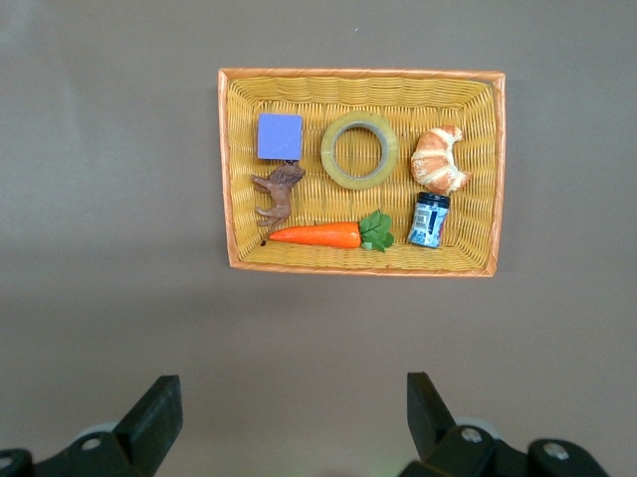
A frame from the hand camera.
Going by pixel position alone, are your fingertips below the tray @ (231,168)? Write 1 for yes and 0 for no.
1
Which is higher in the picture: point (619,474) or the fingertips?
the fingertips
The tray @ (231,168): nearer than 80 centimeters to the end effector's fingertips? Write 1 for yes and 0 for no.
1
